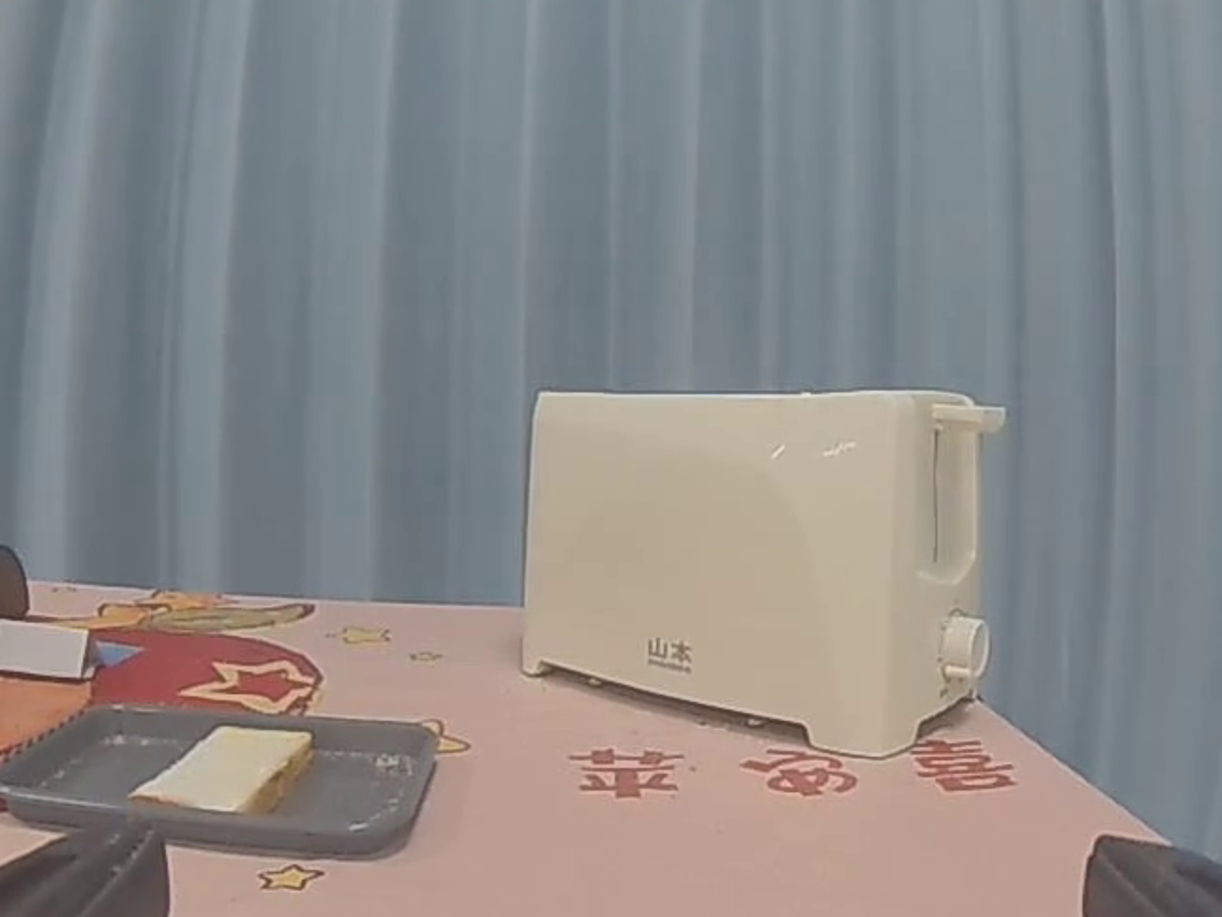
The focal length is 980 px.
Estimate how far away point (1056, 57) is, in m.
1.27
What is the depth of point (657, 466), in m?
0.48
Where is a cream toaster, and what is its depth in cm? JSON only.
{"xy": [726, 551], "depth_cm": 45.4}
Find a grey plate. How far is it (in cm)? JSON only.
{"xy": [363, 783], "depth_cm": 35.4}
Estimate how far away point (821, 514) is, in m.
0.43
